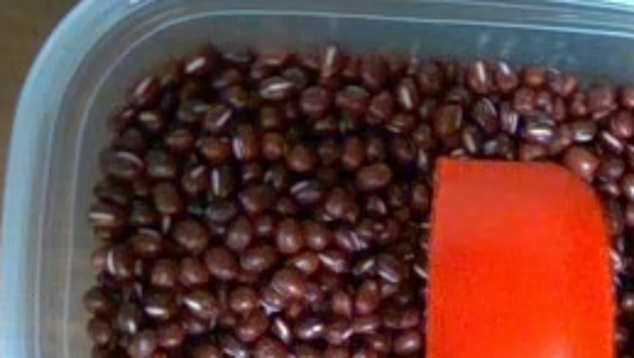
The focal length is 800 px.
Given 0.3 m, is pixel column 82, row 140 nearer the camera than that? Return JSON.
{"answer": true}
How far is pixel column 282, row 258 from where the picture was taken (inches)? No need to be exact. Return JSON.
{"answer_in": 7}
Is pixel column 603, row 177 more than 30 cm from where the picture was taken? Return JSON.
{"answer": false}
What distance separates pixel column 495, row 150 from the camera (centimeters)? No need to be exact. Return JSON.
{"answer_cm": 18}
